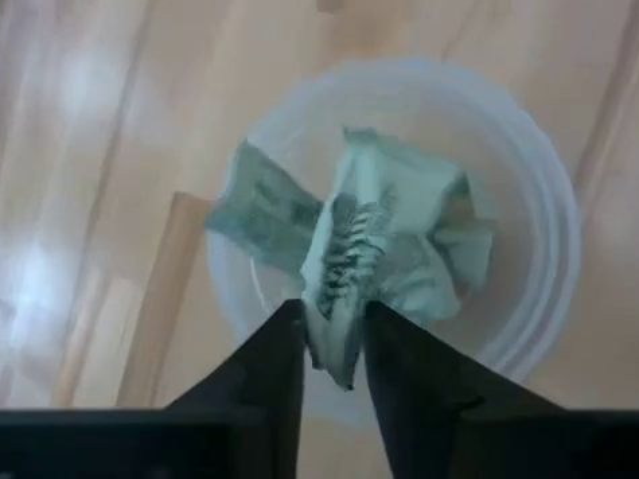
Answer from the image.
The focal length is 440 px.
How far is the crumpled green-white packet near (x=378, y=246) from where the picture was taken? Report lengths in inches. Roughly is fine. ~4in.
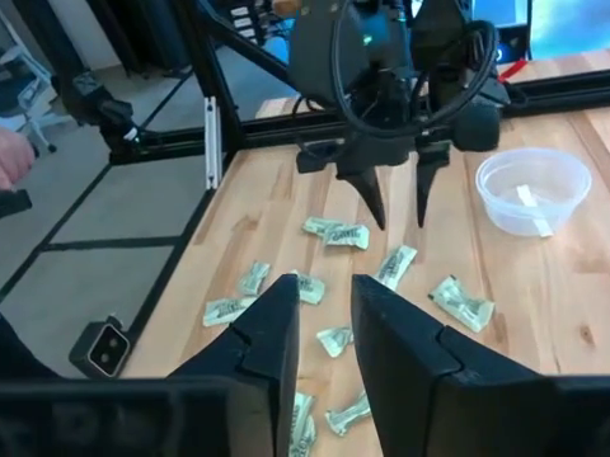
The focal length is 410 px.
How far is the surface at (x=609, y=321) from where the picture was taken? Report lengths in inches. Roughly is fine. ~14in.
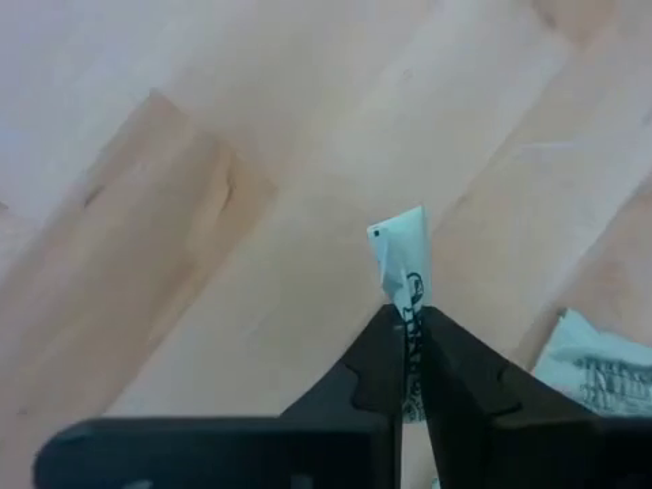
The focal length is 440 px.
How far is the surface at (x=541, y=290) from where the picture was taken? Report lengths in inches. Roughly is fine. ~5in.
